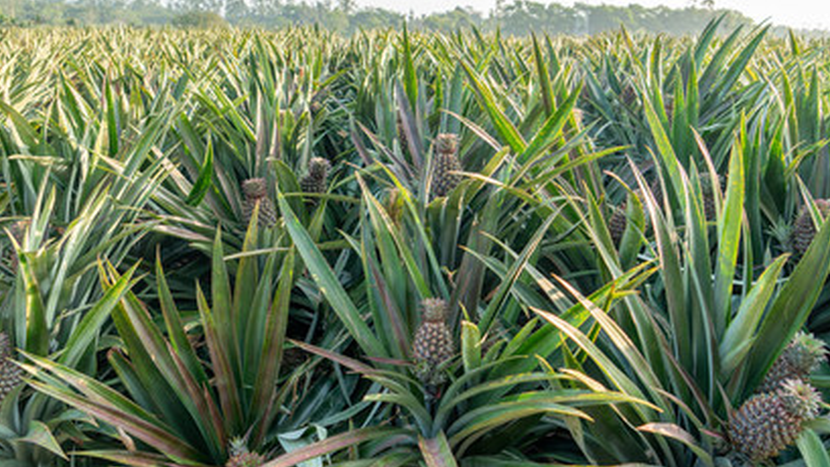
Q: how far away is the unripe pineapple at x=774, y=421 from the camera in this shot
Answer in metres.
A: about 1.17 m
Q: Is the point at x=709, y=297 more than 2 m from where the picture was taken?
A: no
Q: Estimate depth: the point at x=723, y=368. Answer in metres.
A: about 1.36 m
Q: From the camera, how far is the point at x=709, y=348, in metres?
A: about 1.35 m
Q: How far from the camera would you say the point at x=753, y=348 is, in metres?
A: about 1.38 m
